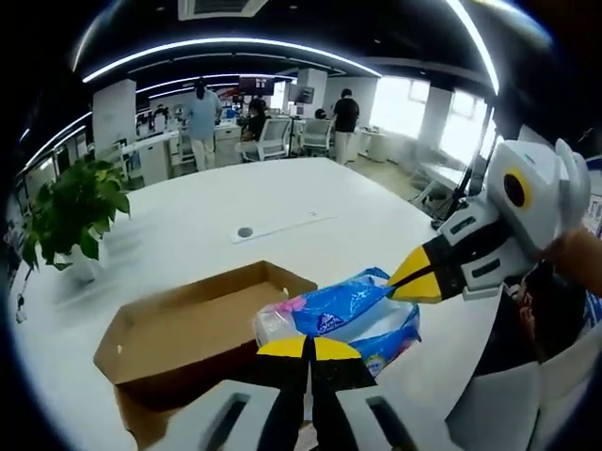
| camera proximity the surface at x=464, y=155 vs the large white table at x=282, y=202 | The large white table at x=282, y=202. |
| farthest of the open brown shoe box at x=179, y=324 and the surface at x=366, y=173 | The surface at x=366, y=173. |
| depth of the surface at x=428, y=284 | 13.2 cm. |
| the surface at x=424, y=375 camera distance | 24.8 cm. |
